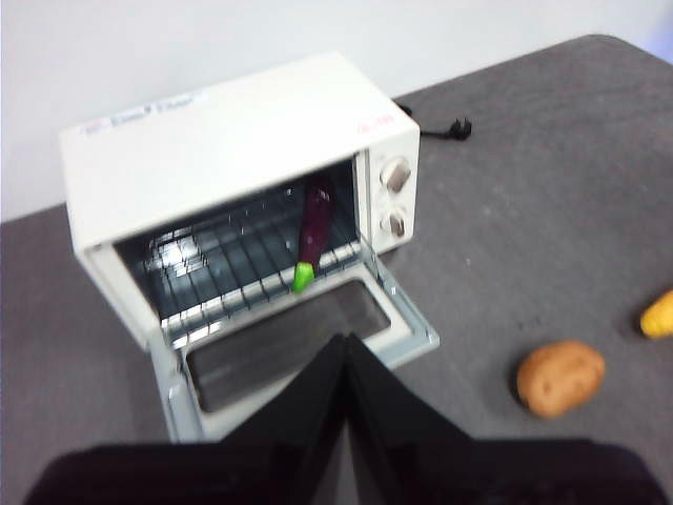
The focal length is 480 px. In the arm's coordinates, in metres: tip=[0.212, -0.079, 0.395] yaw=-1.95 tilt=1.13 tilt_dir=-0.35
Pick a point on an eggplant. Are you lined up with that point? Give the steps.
Eggplant: at (317, 223)
Where the gripper would land if lowered vertically: below the image
Offset right in the image ≈ -0.050 m
Offset up in the image ≈ 0.346 m
Image right, in the arm's axes = (cos(yaw), sin(yaw)) = (cos(-1.95), sin(-1.95)) = (-0.370, -0.929)
Image up, in the arm's axes = (-sin(yaw), cos(yaw)) = (0.929, -0.370)
Move = offset right × image right + offset up × image up = -0.050 × (-0.370, -0.929) + 0.346 × (0.929, -0.370) = (0.340, -0.082) m
New position = tip + move = (0.212, -0.079) + (0.340, -0.082) = (0.552, -0.161) m
Length of the move = √(0.340² + (-0.082)²) = 0.350 m
Lined up (within 0.02 m)? 0.350 ≥ 0.02, so no
